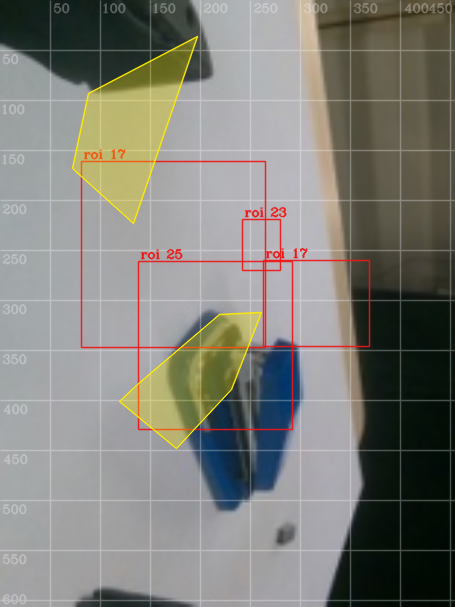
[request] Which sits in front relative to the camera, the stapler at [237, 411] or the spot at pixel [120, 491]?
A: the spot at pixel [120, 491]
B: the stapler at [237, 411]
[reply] A: the spot at pixel [120, 491]
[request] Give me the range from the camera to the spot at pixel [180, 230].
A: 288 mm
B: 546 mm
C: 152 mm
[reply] A: 288 mm
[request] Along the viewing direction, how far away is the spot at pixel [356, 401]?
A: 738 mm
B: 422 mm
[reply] A: 738 mm
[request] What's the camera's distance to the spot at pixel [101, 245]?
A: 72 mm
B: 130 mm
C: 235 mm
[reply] C: 235 mm
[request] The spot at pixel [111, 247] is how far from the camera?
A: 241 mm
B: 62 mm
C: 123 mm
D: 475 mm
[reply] A: 241 mm
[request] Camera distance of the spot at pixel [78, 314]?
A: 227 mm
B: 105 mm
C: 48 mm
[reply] A: 227 mm
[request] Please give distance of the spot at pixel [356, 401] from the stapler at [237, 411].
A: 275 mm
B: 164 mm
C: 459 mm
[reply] C: 459 mm
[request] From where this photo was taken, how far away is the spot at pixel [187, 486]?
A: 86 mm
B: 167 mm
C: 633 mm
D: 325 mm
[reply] D: 325 mm
